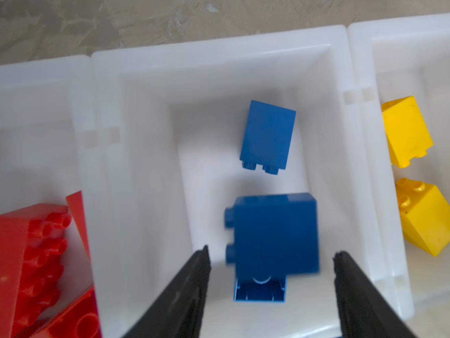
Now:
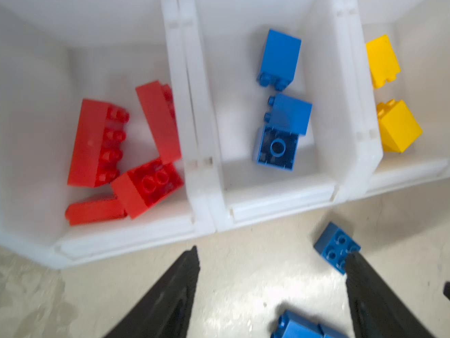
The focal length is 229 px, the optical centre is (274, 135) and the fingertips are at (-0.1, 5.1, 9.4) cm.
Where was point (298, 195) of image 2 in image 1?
[296, 336]
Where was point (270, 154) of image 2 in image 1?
[251, 285]
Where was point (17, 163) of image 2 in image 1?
out of view
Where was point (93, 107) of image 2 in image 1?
[7, 228]
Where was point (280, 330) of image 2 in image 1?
out of view
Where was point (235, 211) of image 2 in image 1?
out of view
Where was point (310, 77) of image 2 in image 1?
[311, 155]
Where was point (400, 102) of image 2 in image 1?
[433, 187]
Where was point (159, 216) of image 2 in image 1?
out of view
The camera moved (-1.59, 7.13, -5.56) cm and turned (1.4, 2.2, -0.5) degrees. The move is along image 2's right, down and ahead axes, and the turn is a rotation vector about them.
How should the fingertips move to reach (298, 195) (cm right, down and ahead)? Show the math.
Match in image 1: (296, 336)
Lens distortion: small
Without the rotation = (296, 336) rotated by (-1.4, -2.2, 0.5) degrees = (286, 346)
Disparity in y = 346 − 195 = 151 px
Pixels from centre = 346 − 135 = 211 px
Depth = (focal length × move down − pixels from centre × move ahead) / disparity = (229 × 7.13 − 211 × (-5.56)) / 151 = (1632.77 − (-1173.16)) / 151 = 2805.93 / 151 = 18.6 cm
Right of the camera ≈ 1.9 cm
Down from the camera ≈ 4.5 cm
Offset = (right, down, depth) − fingertips = (1.9, 4.5, 18.6) − (-0.1, 5.1, 9.4) = (2.0, -0.6, 9.2) cm
Between the fingers? no
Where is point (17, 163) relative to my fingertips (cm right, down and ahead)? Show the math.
Match in image 1: out of view, so can't triangulate
Depth ≈ 14.2 cm
Right of the camera = (x − centre x) × depth / focal length = (17 − 274) × 14.2 / 229 = -15.9 cm
Down from the camera = (y − centre y) × depth / focal length = (163 − 135) × 14.2 / 229 = 1.7 cm
Offset = (right, down, depth) − fingertips = (-15.9, 1.7, 14.2) − (-0.1, 5.1, 9.4) = (-15.8, -3.4, 4.8) cm
Between the fingers? no
